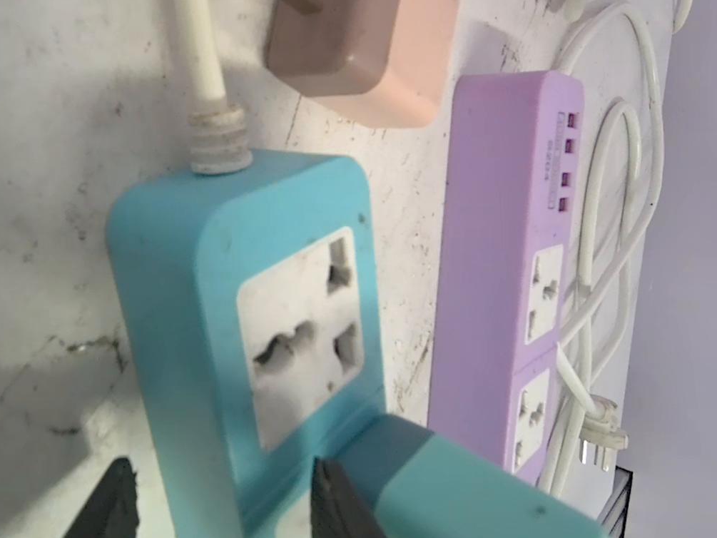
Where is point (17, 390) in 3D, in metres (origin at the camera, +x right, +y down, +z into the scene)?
(-0.064, 0.022, 0.081)

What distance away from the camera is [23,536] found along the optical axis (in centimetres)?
8.8

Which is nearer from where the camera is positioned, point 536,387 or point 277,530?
point 277,530

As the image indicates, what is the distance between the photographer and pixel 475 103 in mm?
195

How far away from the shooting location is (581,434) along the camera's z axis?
397mm

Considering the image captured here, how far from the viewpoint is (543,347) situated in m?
0.227

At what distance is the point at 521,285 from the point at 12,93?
0.175 meters

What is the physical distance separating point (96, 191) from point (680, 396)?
26.06 inches

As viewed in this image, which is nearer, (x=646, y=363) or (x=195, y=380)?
(x=195, y=380)

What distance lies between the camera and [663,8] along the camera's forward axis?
0.464m

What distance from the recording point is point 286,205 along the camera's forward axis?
0.089 metres

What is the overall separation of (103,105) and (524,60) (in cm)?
21.7

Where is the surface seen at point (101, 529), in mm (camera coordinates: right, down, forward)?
(-39, 37, 71)

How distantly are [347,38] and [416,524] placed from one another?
0.300ft

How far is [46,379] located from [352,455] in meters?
0.067

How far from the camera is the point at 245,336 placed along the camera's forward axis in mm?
86

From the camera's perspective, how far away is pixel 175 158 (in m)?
0.100

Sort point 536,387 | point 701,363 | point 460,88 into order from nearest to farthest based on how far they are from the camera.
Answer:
point 460,88 → point 536,387 → point 701,363

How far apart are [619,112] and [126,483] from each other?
0.399 m

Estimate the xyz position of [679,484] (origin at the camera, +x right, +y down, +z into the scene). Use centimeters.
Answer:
(32.0, 20.5, 64.0)

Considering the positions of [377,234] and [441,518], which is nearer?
[441,518]

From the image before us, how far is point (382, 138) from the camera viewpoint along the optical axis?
166mm

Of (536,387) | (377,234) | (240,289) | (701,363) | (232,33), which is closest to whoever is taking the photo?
(240,289)
